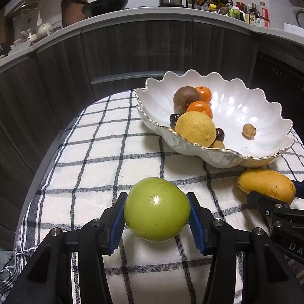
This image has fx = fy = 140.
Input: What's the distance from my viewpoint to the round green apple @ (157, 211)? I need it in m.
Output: ~0.080 m
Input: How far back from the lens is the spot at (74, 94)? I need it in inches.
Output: ~31.3 in
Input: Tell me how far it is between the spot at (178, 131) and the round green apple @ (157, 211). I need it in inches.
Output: ~5.1 in
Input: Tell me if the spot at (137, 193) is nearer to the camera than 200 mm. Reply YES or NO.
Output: YES
